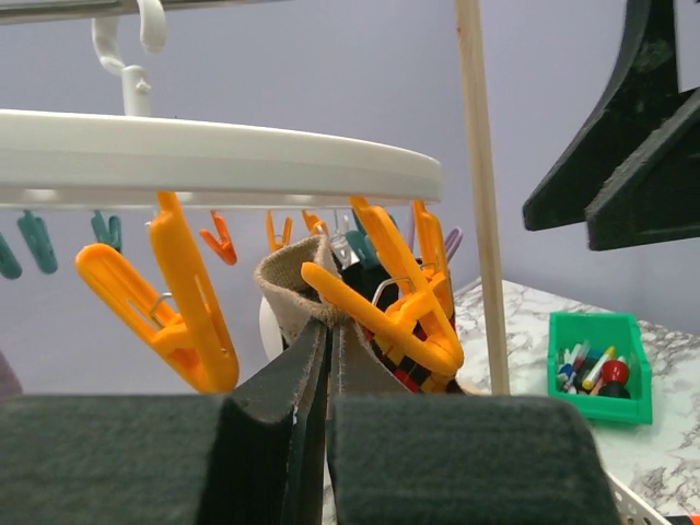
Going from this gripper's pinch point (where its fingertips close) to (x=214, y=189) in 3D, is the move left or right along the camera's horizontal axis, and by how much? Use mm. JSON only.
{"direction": "left", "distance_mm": 28}

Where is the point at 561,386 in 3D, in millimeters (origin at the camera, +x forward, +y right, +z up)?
(621, 304, -173)

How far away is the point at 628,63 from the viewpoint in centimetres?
19.2

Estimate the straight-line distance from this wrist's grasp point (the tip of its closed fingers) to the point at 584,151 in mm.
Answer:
143

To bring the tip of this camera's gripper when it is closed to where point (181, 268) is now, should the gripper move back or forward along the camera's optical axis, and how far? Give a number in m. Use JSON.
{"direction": "back", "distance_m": 0.035}

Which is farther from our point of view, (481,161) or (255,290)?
(255,290)

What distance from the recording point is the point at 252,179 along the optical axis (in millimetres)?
110

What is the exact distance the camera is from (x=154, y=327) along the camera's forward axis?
0.132 m

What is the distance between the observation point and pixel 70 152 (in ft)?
0.311

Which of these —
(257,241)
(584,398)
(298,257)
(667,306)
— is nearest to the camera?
(298,257)

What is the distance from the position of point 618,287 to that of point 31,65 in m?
0.990

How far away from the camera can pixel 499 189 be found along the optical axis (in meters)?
0.972

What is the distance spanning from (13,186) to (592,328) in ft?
2.487

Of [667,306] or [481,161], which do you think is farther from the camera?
[667,306]

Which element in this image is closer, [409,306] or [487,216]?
[409,306]

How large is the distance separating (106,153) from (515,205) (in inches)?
37.72

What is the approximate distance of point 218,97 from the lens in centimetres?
62.7

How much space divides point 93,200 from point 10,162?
0.064ft

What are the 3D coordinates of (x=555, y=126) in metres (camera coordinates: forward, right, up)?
(0.813, 0.385, 0.270)

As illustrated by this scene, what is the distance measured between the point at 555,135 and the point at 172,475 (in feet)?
3.037

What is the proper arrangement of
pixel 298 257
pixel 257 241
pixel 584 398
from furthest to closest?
pixel 257 241
pixel 584 398
pixel 298 257

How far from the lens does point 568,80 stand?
29.95 inches

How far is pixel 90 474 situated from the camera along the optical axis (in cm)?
3.0

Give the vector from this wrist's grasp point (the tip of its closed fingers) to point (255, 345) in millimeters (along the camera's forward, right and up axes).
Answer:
(602, -165, -116)

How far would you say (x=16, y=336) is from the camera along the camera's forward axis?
0.566 meters

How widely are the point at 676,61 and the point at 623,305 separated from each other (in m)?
0.764

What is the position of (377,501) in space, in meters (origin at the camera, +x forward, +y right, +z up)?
(0.029, 0.002, -0.016)
